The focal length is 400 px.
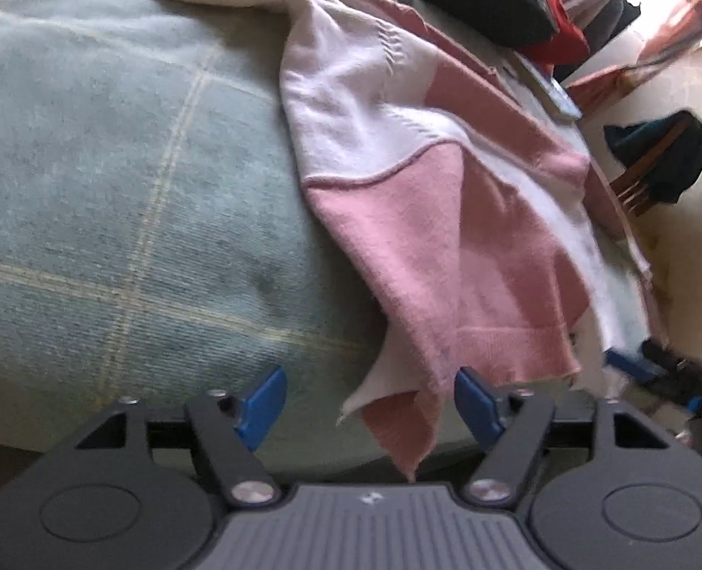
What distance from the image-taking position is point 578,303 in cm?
30.6

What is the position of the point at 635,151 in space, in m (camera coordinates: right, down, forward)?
(1.037, -0.492, 1.150)

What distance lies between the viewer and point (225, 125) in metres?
0.189

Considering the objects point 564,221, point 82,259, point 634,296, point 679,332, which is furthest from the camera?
point 679,332

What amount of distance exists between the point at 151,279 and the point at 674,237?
1.971m

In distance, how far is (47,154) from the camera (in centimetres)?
12.5

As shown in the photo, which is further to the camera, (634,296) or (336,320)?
(634,296)

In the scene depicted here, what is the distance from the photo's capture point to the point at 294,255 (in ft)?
0.627

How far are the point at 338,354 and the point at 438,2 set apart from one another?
0.711 meters

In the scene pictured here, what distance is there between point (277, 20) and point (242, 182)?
0.572 feet

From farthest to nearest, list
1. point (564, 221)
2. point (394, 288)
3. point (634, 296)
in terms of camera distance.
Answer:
point (634, 296) > point (564, 221) > point (394, 288)

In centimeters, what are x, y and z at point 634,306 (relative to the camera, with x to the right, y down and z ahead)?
(43.9, 3.4, 51.4)

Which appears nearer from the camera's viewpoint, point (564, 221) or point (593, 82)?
point (564, 221)

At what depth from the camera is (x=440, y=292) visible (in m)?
0.182

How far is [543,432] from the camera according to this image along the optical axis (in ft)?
0.254

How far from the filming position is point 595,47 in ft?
5.271

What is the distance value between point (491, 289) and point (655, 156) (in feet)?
4.590

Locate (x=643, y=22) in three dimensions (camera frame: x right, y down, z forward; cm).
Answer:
(163.4, -149.3, 145.2)

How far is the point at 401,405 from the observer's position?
0.178 meters

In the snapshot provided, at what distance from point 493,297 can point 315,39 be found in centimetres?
22.0

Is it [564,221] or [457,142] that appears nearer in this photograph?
[457,142]

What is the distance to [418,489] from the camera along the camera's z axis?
0.062 m
